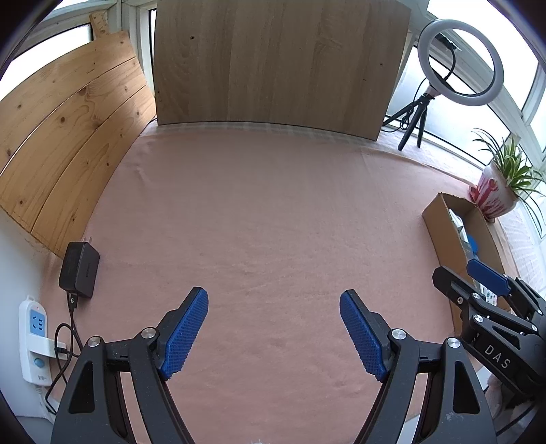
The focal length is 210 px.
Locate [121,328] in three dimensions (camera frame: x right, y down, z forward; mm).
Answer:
(-181, 114, 184)

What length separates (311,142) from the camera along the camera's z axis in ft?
1.350

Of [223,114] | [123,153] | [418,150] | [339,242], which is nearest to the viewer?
[339,242]

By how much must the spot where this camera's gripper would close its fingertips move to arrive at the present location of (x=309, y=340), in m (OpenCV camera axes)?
(0.040, 0.086, 0.079)

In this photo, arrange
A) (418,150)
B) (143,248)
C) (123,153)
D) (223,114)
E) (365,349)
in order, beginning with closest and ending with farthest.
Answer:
(365,349) → (143,248) → (123,153) → (223,114) → (418,150)

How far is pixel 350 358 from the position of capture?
0.201 metres

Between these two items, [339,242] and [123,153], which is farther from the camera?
[123,153]

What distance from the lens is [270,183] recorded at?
0.327 metres

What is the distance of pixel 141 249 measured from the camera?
240mm

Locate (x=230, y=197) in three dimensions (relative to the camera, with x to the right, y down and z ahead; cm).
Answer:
(-6.2, -5.1, 30.2)

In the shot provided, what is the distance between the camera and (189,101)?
1.236ft

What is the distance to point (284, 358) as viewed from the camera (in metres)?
0.197

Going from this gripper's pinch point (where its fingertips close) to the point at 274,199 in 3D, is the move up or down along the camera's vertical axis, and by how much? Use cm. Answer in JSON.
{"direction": "up", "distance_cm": 8.2}

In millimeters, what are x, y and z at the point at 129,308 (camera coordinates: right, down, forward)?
(-173, 92, 199)

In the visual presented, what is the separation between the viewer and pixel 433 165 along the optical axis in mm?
483

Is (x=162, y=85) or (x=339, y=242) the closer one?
(x=339, y=242)

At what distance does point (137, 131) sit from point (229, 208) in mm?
322

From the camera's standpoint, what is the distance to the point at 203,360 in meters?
0.184

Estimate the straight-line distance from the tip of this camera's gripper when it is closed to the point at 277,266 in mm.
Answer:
123

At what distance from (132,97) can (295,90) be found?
0.370 metres

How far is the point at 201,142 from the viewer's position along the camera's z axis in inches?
14.51

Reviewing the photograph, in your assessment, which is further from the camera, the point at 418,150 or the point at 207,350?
the point at 418,150

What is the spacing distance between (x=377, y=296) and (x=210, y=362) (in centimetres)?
21.9

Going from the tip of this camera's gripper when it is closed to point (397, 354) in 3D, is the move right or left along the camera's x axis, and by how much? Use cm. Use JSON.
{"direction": "right", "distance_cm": 4.7}

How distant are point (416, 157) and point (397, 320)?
1.606 feet

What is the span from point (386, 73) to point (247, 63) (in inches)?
12.17

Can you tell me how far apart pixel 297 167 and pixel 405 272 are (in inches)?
9.85
